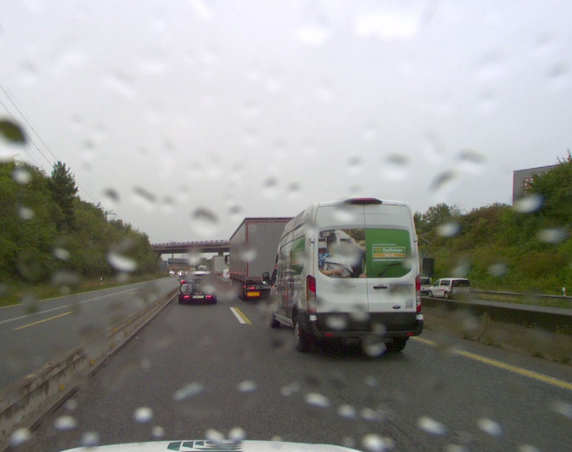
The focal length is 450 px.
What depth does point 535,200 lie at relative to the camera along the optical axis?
5532 centimetres

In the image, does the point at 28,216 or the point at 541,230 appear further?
the point at 541,230

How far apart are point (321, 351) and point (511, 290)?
38929mm

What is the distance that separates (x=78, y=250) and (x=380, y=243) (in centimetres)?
3972

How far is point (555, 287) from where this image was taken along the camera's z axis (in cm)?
3910

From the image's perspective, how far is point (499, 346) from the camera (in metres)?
9.82

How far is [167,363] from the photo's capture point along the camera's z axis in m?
7.16

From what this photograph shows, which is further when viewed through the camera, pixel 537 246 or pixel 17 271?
pixel 537 246

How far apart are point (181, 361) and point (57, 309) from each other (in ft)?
41.7

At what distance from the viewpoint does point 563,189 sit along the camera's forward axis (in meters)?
53.3

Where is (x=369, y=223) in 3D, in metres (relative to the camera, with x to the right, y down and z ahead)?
(1.30, -0.01, 8.09)

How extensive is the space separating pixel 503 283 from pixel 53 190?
47136 mm

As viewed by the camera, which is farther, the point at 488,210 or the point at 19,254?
the point at 488,210

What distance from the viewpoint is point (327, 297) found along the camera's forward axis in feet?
25.5

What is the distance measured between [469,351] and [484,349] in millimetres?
427

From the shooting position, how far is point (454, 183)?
18885mm

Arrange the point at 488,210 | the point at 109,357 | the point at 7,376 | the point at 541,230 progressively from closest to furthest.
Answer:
1. the point at 7,376
2. the point at 109,357
3. the point at 541,230
4. the point at 488,210

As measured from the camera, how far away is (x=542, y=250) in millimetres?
49524

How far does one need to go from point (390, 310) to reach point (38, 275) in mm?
30224

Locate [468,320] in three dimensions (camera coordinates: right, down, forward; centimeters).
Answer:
(402, 219, 1128)

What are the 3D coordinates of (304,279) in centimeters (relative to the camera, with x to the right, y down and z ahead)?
(25, 94, 811)

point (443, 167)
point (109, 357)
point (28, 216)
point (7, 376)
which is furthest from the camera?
point (28, 216)

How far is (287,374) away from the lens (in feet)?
23.9
